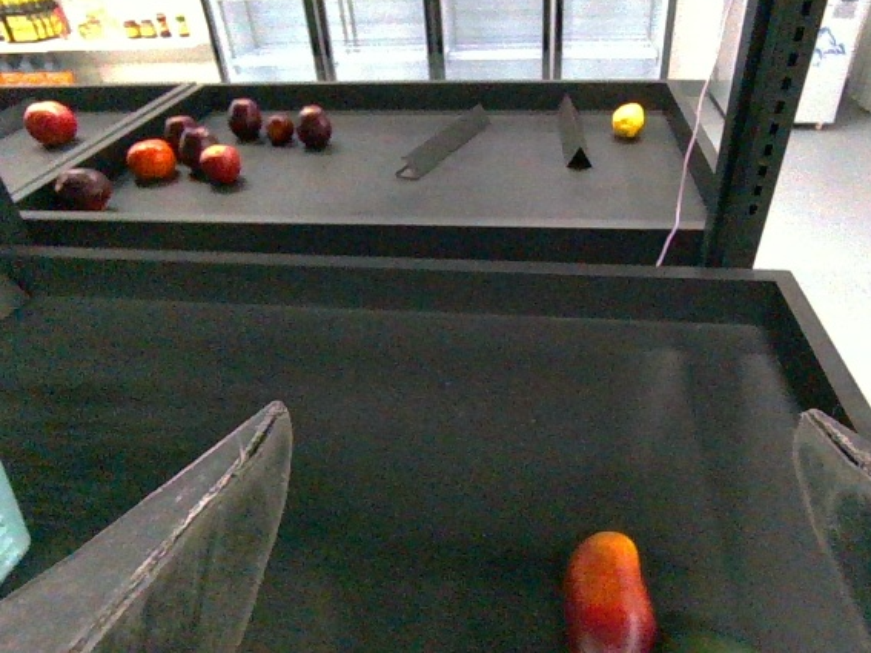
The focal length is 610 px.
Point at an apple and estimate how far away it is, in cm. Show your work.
Position in the image: (49, 122)
Opposite edges: (45, 101), (56, 145)
Size in pixels = √((56 - 45)² + (145 - 101)²) = 45 px
True size ≈ 9.7 cm
Depth = focal length × true size / size in pixels = 610 × 9.7 / 45 = 131.5 cm
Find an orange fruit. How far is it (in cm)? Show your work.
Position in the image: (151, 160)
Opposite edges: (149, 141), (153, 180)
Size in pixels = √((153 - 149)² + (180 - 141)²) = 39 px
True size ≈ 8.2 cm
Depth = focal length × true size / size in pixels = 610 × 8.2 / 39 = 128.3 cm
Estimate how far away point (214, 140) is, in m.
1.28
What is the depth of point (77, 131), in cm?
148.0
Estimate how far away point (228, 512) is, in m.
0.08
